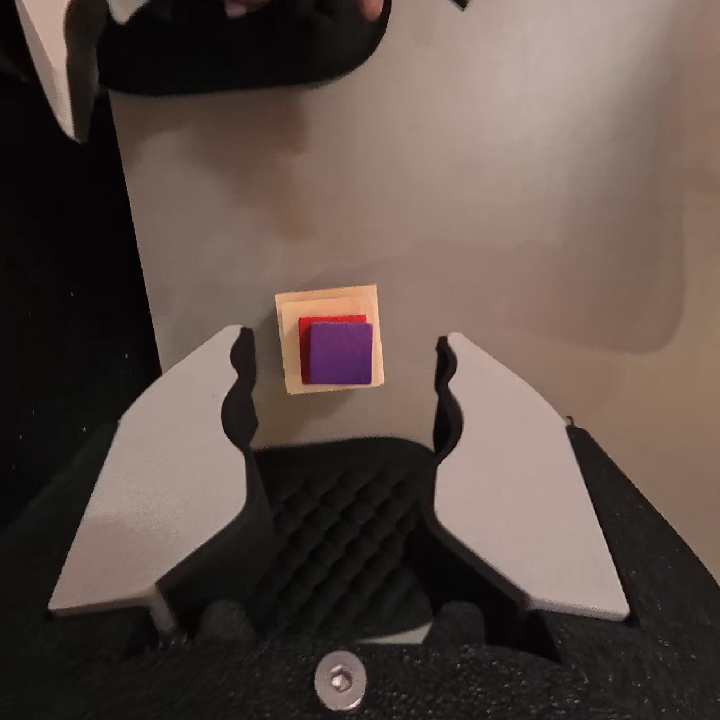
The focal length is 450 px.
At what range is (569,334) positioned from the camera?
0.950 ft

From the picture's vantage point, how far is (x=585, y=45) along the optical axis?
0.887 ft

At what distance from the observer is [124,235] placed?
268 mm

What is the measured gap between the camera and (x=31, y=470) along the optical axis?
0.265 meters

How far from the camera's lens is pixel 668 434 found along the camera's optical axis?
0.990 feet

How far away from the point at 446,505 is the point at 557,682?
28 millimetres

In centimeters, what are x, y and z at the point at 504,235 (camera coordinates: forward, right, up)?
(28.0, 8.7, 7.5)

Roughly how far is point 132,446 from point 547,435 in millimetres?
80

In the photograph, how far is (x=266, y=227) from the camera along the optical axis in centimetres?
26.8

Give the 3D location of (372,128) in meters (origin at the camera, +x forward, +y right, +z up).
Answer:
(0.267, 0.007, 0.135)

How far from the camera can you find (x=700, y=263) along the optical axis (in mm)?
291

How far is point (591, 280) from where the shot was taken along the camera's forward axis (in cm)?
28.7

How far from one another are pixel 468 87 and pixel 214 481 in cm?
27.6

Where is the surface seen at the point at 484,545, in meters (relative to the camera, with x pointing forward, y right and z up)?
(0.068, 0.018, -0.028)

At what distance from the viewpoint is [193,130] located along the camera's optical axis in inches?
10.19

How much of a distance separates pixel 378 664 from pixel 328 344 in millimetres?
117

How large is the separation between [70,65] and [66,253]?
145mm
